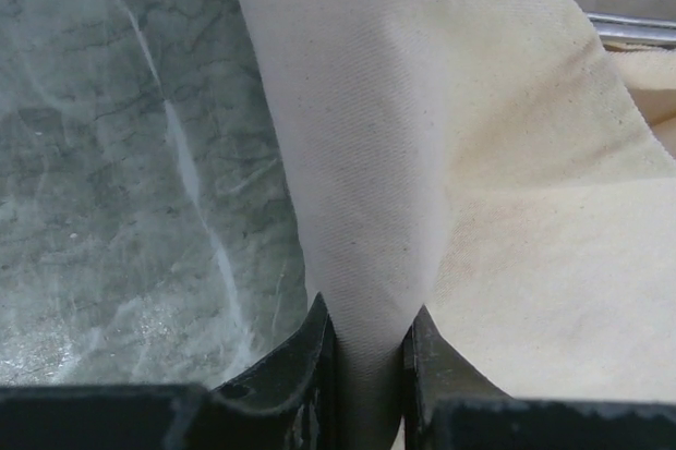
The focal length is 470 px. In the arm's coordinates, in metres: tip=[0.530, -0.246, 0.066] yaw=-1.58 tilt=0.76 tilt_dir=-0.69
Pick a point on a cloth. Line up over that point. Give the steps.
Cloth: pixel (602, 199)
Spot straight below the gripper: (326, 261)
Error right in the picture: about 0.115 m
Error up in the picture: about 0.019 m
Picture right, in the arm's axes = (cos(yaw), sin(yaw)) = (cos(-1.58), sin(-1.58)) = (-0.009, -1.000)
Picture up, in the arm's axes = (-sin(yaw), cos(yaw)) = (1.000, -0.009)
Move = error right * picture right + error up * picture up = 0.115 * (-0.009, -1.000) + 0.019 * (1.000, -0.009) = (0.018, -0.115) m
Goal = tip + move = (0.530, -0.246) + (0.018, -0.115) = (0.548, -0.361) m
Length of the move = sqrt(0.018^2 + (-0.115)^2) = 0.116 m
Lined up before moving (within 0.02 m)? 0.116 >= 0.02, so no
